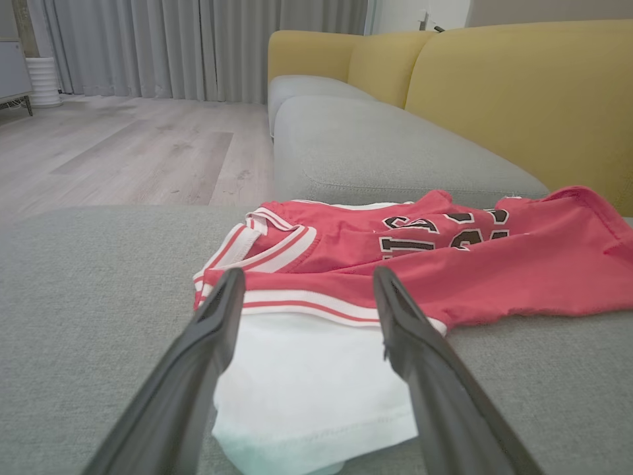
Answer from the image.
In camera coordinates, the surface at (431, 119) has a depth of 52.0 inches.
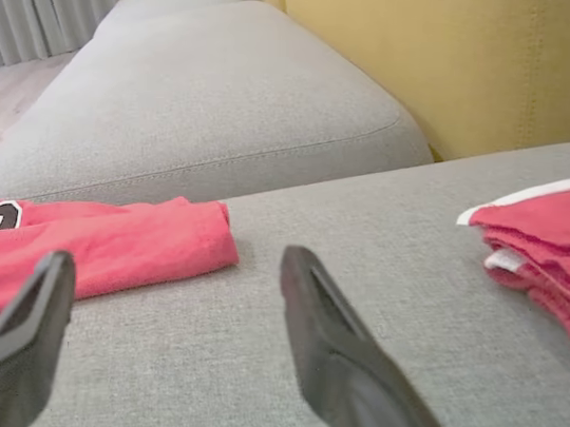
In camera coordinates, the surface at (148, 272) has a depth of 10.8 inches.
